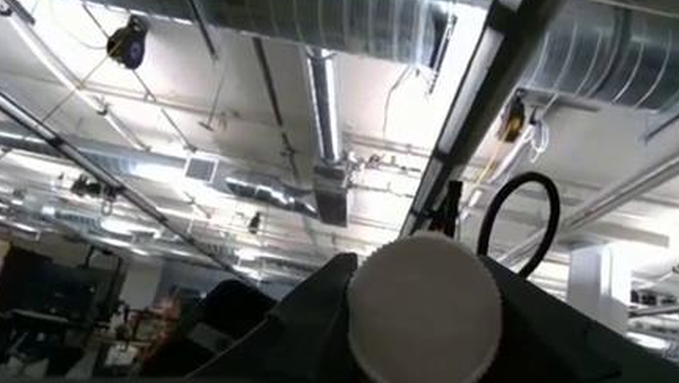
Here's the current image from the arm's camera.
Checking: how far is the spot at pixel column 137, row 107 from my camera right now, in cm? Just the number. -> 460.9
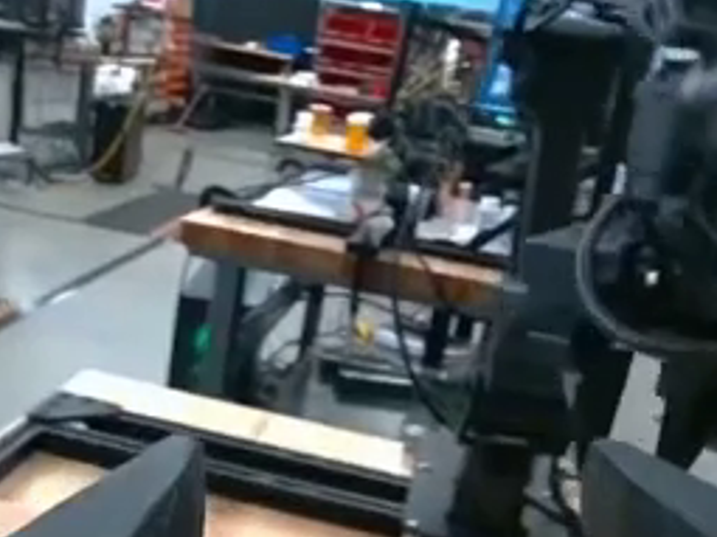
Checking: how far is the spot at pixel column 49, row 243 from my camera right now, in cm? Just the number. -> 438.1
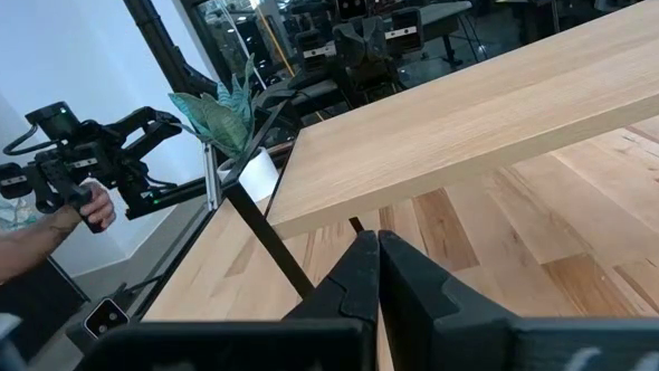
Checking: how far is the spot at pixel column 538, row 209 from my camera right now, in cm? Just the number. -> 34.7
